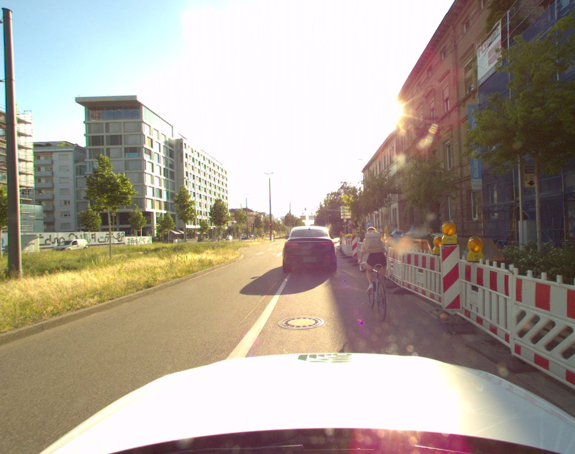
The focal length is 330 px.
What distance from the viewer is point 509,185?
12.7m

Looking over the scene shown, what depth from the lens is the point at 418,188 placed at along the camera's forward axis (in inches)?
624

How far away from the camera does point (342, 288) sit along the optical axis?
28.3 feet

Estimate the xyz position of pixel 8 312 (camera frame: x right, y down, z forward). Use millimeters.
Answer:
(-5065, 1544, 6648)

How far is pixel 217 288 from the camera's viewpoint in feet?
30.4

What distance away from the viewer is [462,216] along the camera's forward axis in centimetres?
2007

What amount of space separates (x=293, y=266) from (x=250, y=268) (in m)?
2.54

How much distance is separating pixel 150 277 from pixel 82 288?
1943 millimetres

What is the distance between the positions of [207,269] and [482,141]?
33.7 feet

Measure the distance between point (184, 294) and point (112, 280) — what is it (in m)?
2.59

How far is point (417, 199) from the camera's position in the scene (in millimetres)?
16654

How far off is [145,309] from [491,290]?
20.7 ft

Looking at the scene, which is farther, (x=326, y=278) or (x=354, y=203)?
(x=354, y=203)

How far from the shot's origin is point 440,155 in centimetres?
2349

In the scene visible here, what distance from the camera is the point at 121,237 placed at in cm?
6323

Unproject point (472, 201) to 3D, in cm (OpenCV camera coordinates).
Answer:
(1148, -156, 1928)

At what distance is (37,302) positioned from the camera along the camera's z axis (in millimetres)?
7388

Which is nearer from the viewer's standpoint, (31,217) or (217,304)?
(217,304)

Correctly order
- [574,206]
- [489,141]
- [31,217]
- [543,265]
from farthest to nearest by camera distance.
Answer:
[31,217]
[574,206]
[489,141]
[543,265]

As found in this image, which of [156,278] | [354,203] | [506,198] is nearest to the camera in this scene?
[156,278]

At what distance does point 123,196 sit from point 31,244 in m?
23.4

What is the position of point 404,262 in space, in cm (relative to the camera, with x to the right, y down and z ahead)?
(285, 85, 768)

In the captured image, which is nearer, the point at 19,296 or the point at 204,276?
the point at 19,296
